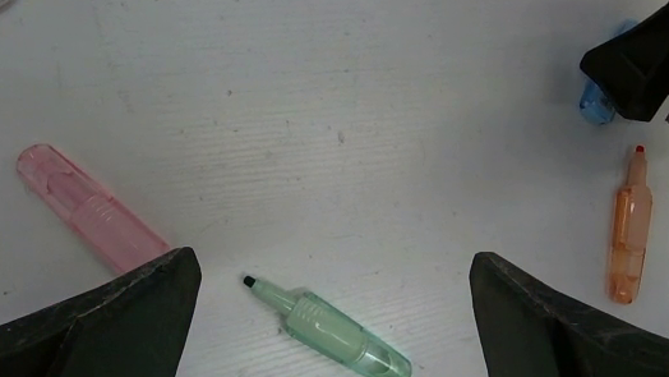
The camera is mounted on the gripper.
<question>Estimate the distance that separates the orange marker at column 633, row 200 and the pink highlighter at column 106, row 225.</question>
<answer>approx 0.347 meters</answer>
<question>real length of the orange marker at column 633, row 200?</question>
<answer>0.118 meters or so.</answer>
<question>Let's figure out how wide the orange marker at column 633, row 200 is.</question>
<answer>Approximately 0.026 meters.</answer>
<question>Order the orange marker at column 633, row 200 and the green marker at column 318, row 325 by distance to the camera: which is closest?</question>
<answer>The green marker is nearer the lens.</answer>
